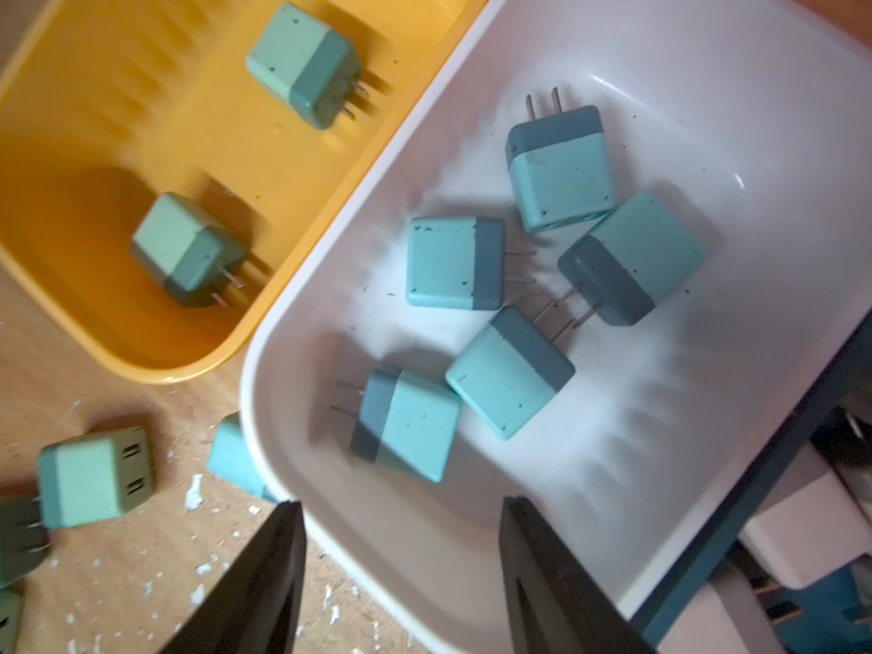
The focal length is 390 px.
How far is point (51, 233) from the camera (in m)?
0.193
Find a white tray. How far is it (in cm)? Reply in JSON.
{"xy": [762, 121], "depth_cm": 16.8}
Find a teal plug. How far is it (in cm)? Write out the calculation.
Pixel: (304, 61)
Edges: (285, 104), (336, 32)
Apparent size = sqrt((336 - 285)**2 + (104 - 32)**2) = 88 px
Real size ~ 4.2 cm
Distance = focal length * real size / apparent size = 390 * 4.2 / 88 = 18.6 cm
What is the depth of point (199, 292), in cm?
20.5
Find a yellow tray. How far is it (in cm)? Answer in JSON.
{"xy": [127, 109], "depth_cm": 22.4}
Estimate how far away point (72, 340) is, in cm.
24.1
